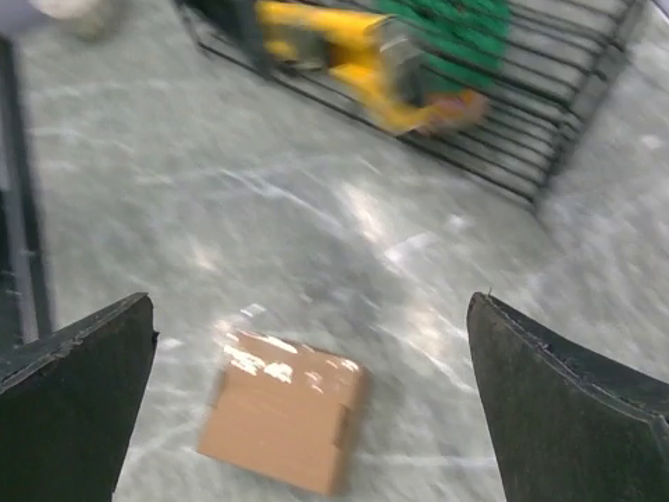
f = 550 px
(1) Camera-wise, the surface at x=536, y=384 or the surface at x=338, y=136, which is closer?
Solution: The surface at x=536, y=384
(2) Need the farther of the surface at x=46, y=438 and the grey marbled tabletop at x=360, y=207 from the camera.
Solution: The grey marbled tabletop at x=360, y=207
